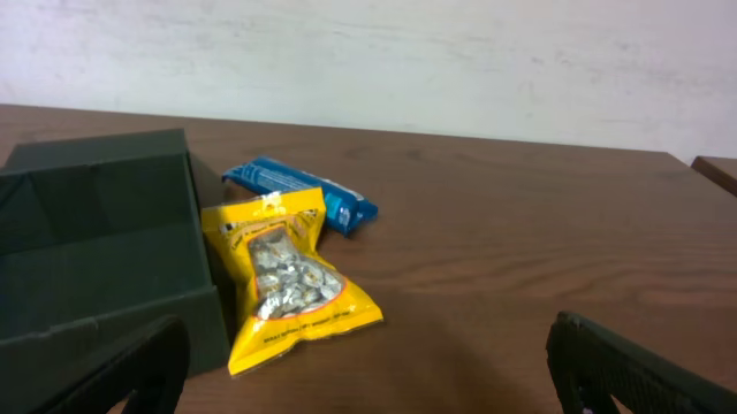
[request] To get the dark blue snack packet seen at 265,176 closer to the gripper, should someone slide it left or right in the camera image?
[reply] Right
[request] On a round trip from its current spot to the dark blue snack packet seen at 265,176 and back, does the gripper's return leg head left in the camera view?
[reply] No
